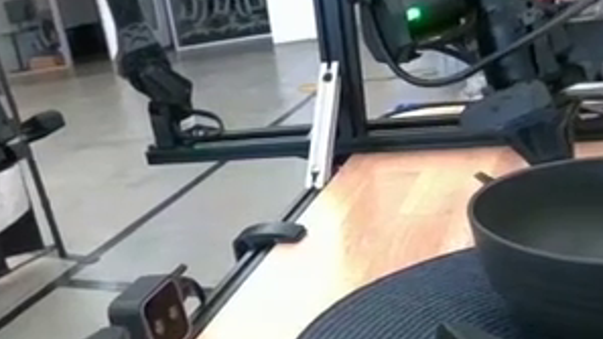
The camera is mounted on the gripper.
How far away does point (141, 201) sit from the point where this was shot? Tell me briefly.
Point (141, 201) is at a depth of 330.4 cm.
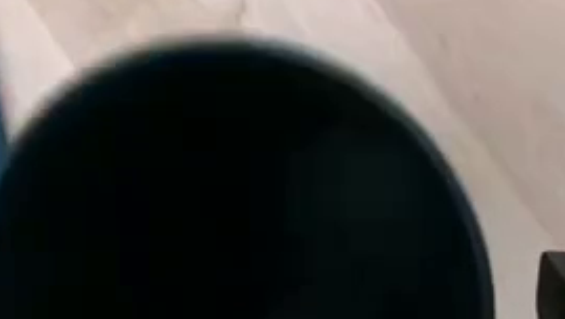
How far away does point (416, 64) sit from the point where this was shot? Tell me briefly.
Point (416, 64) is at a depth of 21.9 cm.
